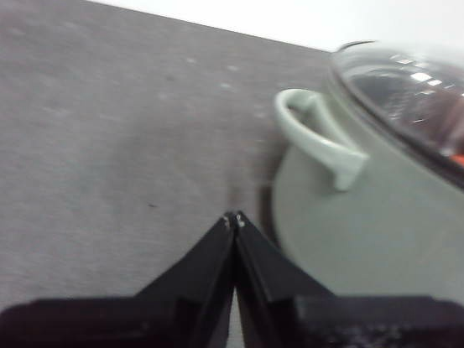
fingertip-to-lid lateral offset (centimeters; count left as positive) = -17
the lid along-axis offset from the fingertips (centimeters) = 21
